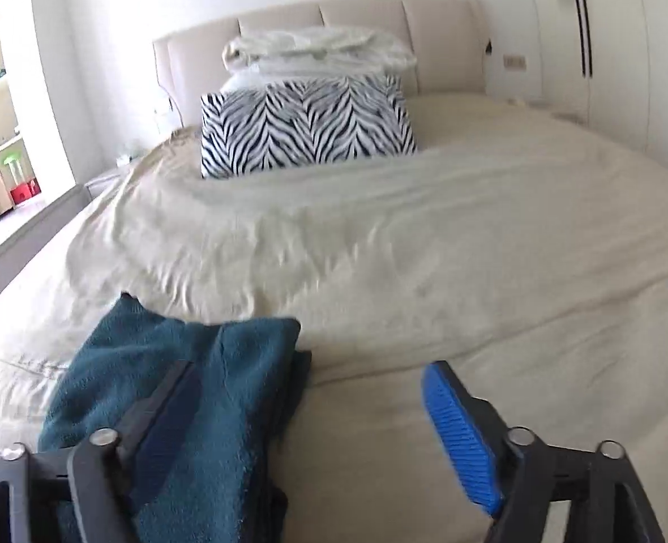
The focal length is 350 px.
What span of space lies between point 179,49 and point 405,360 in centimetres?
193.5

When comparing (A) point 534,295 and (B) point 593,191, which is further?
(B) point 593,191

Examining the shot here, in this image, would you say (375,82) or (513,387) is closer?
(513,387)

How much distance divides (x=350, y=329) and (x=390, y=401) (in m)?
0.098

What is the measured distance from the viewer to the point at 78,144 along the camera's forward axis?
162.4 cm

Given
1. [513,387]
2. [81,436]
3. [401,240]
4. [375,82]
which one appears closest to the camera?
[81,436]

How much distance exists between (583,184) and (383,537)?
707 mm

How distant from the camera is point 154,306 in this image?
0.419m

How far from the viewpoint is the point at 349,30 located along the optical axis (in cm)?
88.1

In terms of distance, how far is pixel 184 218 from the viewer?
0.651 meters

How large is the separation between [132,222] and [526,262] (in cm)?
75.0

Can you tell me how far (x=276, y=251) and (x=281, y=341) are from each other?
0.223m

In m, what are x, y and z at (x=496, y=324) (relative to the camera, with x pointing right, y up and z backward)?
(0.166, -0.053, -0.329)

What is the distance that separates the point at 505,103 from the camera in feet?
4.356

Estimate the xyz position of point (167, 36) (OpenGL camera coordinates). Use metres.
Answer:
(-0.883, 1.292, -1.446)

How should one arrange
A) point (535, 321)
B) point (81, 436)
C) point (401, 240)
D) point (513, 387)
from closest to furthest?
point (81, 436) → point (513, 387) → point (535, 321) → point (401, 240)

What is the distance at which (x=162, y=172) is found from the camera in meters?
1.002

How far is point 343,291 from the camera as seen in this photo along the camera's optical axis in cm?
40.8

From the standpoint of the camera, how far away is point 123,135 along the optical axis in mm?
1828

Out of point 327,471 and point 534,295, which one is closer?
point 327,471

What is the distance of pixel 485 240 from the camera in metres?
0.456

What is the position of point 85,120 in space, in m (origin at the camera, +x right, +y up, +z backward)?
(-1.552, 0.961, -1.658)

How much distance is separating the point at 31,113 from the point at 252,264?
206.0 centimetres
